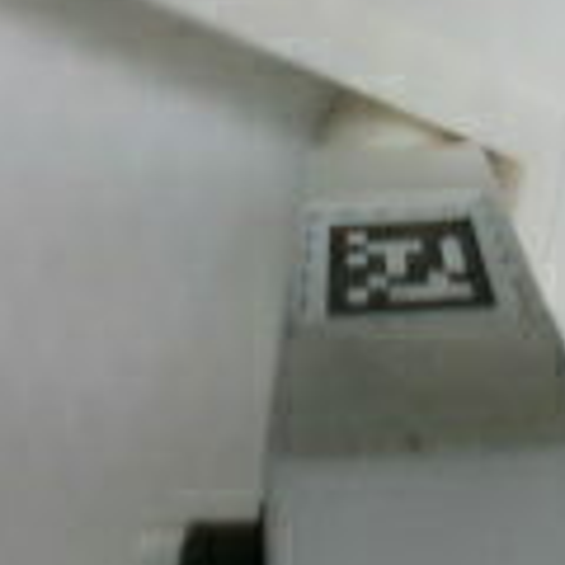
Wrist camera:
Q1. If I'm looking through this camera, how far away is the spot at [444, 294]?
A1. 8.3 cm

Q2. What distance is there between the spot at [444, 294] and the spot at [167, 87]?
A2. 8.2 cm

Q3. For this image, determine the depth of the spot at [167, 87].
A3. 15.1 cm

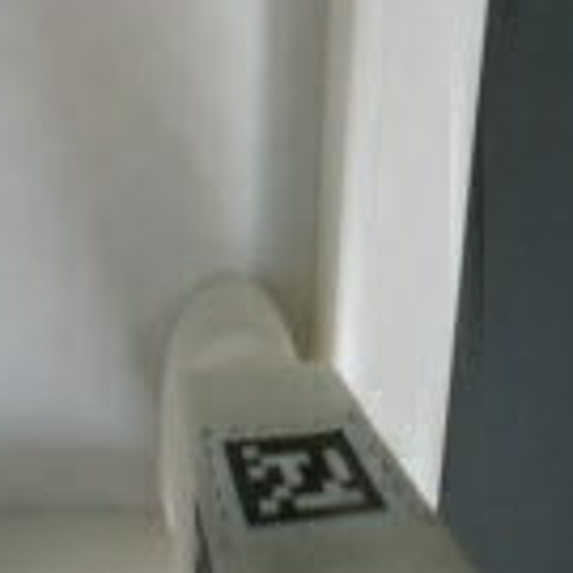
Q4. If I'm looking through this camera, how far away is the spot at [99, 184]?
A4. 15.6 cm

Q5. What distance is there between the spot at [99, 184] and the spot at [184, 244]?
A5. 2.0 cm

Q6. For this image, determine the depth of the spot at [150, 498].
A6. 16.8 cm

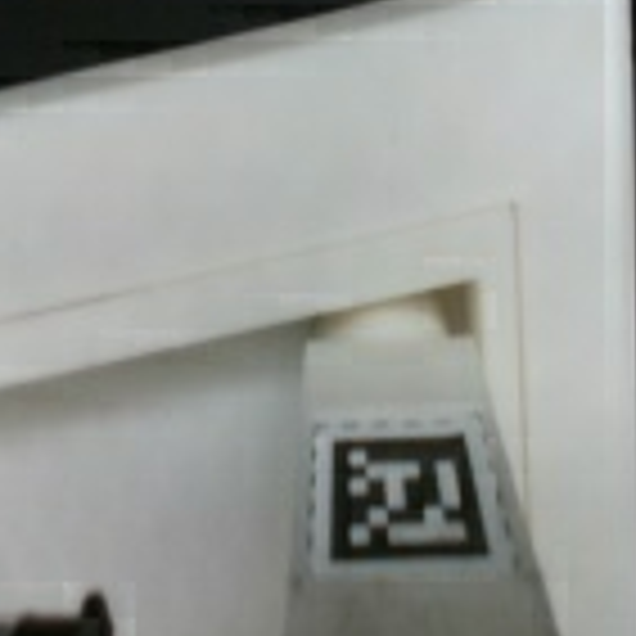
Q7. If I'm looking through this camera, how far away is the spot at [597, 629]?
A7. 13.3 cm

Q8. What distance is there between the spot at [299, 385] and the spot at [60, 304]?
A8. 5.1 cm

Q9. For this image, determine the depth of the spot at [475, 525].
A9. 8.9 cm

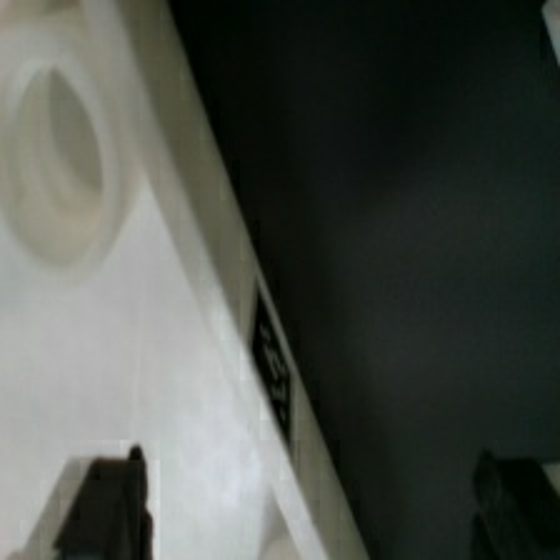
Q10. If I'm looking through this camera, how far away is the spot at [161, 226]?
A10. 12.1 cm

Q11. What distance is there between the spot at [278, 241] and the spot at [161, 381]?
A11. 5.0 cm

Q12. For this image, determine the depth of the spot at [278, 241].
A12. 12.2 cm

